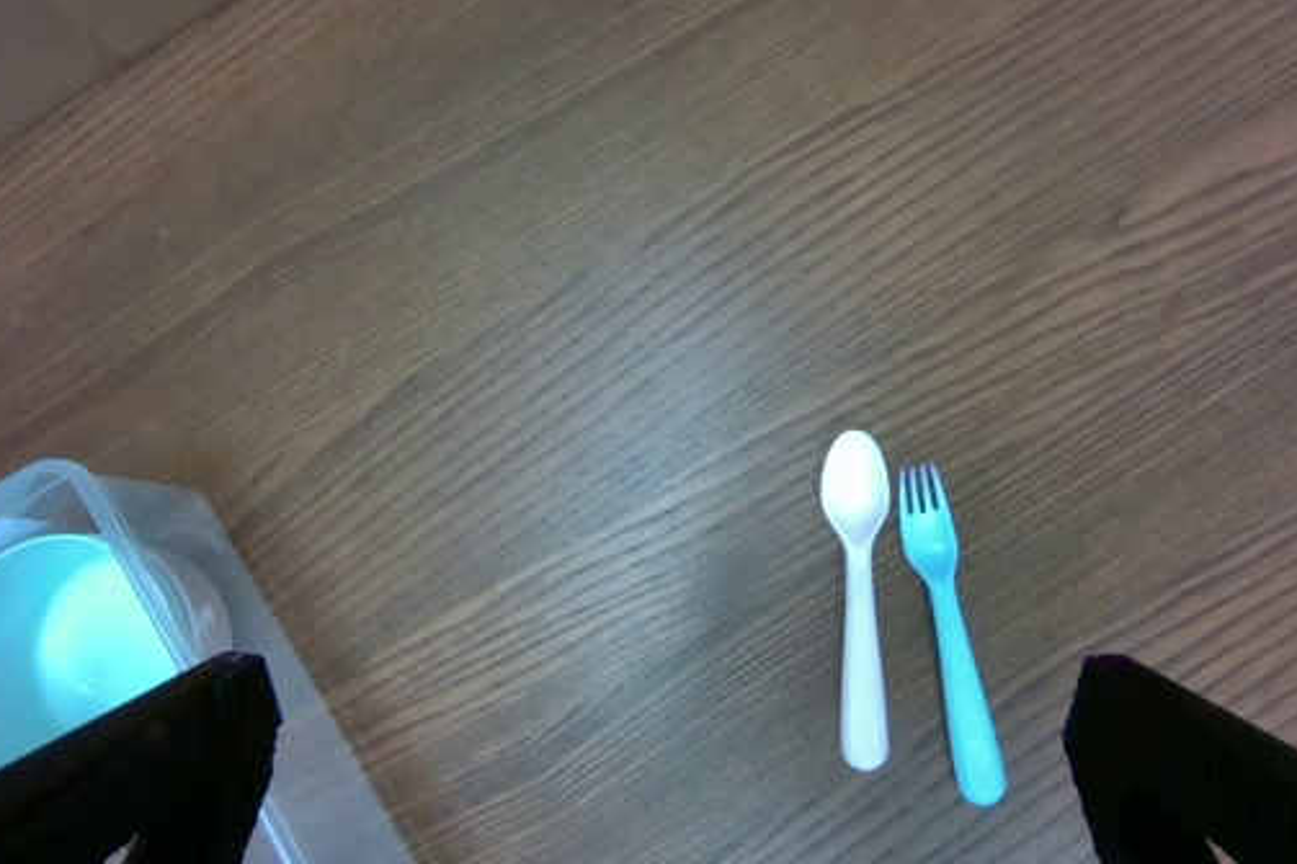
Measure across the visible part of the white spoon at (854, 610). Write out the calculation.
Actual span ≈ 15.8 cm
Opposite edges: (854, 431), (854, 767)
Span in the image = 767 - 431 = 336 px
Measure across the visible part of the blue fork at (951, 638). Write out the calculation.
Actual span ≈ 15.8 cm
Opposite edges: (913, 467), (989, 804)
Span in the image = √((989 - 913)² + (804 - 467)²) = 345 px
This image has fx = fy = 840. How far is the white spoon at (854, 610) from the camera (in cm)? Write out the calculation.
Distance from the camera = focal length · actual span / span in the image = 840 · 15.8 / 336 = 39.5 cm
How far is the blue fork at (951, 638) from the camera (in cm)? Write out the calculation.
Distance from the camera = focal length · actual span / span in the image = 840 · 15.8 / 345 = 38.5 cm
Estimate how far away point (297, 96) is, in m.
0.476
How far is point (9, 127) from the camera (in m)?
0.483
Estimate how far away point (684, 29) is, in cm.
45.6
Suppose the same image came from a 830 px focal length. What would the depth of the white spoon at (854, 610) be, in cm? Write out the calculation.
Distance from the camera = focal length · actual span / span in the image = 830 · 15.8 / 336 = 39.0 cm
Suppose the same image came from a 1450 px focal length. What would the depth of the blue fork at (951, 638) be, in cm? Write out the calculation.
Distance from the camera = focal length · actual span / span in the image = 1450 · 15.8 / 345 = 66.4 cm
